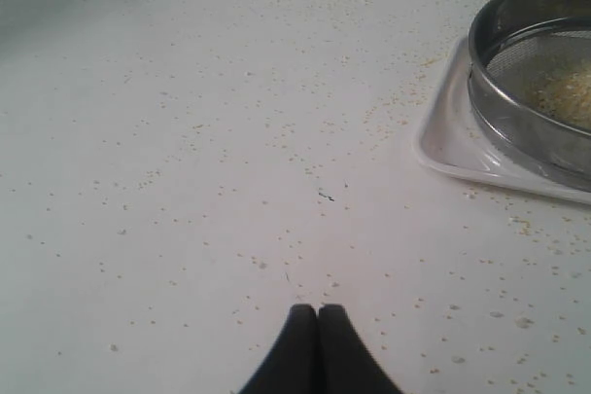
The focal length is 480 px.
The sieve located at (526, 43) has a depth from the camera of 40 cm.
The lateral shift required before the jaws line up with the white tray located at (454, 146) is 10 cm to the right.
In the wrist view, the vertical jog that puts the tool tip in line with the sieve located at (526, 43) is 6 cm up.
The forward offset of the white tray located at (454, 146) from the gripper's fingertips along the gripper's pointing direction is 24 cm.
